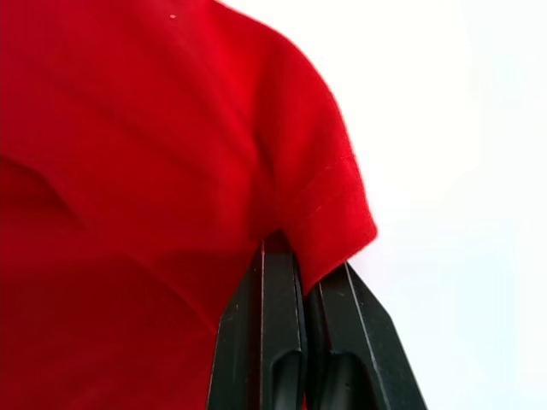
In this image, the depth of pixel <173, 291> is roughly 3.5 inches.
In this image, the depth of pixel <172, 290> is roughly 3.5 inches.
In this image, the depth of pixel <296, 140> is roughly 3.4 inches.
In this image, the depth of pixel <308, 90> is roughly 3.5 inches.
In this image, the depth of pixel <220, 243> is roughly 3.6 inches.
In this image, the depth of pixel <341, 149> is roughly 3.2 inches.
